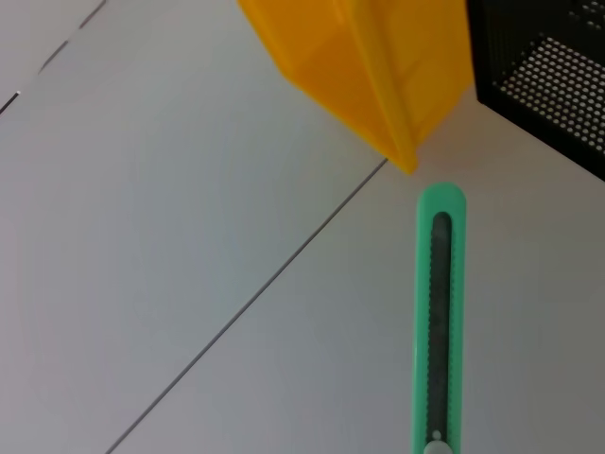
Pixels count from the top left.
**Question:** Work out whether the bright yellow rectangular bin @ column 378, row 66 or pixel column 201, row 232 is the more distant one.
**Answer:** pixel column 201, row 232

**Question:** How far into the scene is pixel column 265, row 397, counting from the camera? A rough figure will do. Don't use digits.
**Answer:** seventeen inches

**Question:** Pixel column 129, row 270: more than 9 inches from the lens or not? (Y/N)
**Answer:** Y

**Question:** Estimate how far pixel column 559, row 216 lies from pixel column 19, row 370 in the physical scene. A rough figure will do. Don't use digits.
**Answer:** nineteen inches

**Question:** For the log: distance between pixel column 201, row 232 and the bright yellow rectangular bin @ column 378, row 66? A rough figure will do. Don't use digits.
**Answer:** eleven inches

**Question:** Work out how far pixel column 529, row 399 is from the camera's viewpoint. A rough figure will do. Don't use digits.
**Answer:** fifteen inches

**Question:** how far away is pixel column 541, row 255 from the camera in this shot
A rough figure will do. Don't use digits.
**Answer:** sixteen inches

